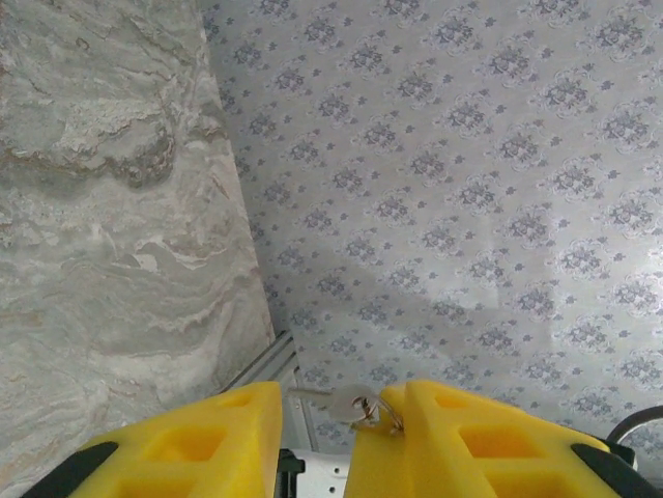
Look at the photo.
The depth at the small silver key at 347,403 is 108 millimeters.
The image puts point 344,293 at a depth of 711 millimeters.
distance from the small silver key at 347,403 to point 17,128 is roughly 392 millimeters
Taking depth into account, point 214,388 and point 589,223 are 568 millimeters apart.
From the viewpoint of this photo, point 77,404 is 365 millimeters away.
